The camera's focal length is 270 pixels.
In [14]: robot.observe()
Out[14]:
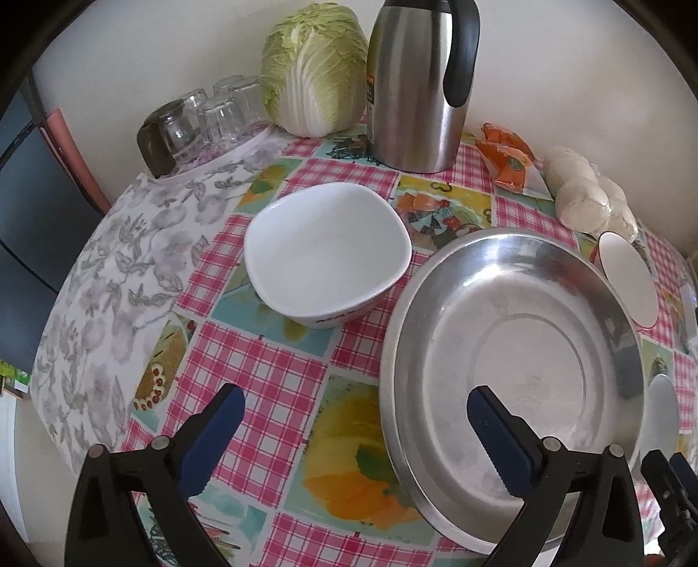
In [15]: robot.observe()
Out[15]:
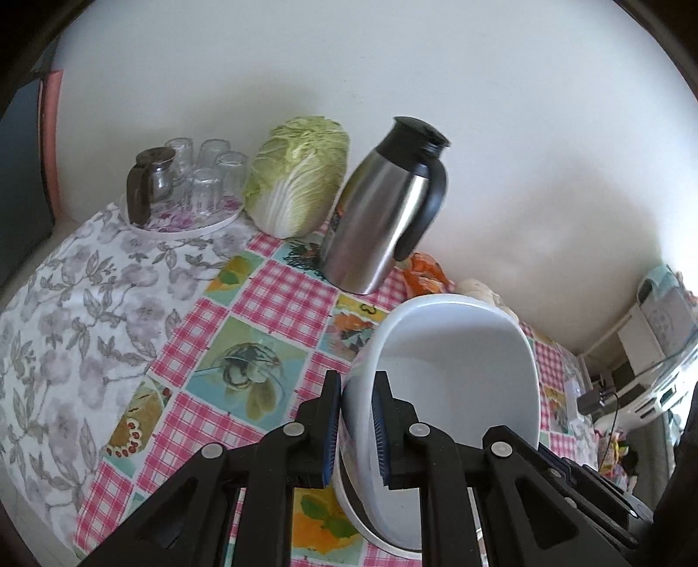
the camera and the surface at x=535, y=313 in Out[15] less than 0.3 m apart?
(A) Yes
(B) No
(B)
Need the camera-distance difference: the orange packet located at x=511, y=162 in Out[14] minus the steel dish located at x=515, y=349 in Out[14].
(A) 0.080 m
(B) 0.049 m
(A)
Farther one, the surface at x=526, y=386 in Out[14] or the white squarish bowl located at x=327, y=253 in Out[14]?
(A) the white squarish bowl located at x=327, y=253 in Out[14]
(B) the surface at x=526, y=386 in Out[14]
(A)
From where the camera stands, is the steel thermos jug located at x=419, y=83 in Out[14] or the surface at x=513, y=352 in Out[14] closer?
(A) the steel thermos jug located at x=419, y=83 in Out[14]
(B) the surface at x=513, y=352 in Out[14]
(B)
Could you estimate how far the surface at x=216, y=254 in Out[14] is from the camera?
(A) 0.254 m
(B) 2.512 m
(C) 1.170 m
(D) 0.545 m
(A)
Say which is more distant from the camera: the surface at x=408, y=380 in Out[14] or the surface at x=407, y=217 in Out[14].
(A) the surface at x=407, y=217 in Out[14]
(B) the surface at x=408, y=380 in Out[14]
(A)
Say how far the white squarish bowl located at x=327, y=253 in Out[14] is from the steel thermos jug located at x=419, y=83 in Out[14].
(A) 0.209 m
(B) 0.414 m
(A)
